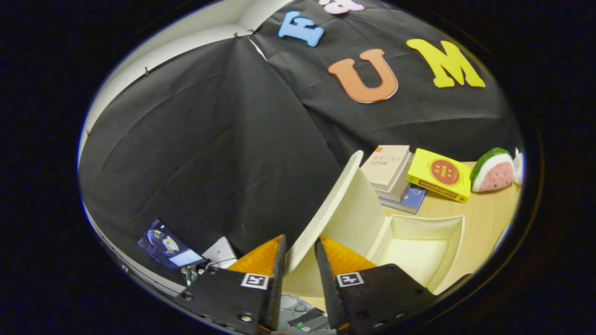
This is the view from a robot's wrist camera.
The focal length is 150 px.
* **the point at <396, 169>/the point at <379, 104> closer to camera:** The point at <396, 169>.
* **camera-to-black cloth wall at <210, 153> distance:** 26 inches.
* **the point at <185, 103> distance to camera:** 21 inches.
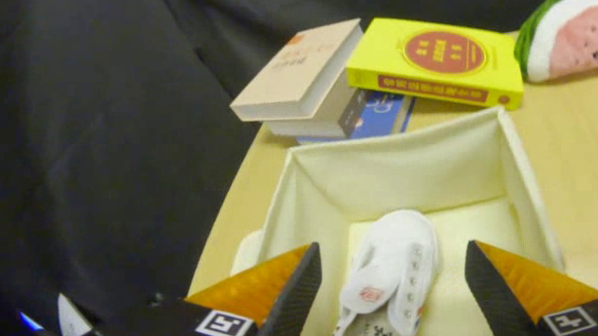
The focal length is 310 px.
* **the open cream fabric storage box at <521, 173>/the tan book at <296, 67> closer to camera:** The open cream fabric storage box.
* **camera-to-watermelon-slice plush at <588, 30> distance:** 10 inches.
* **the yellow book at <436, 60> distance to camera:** 16 inches.
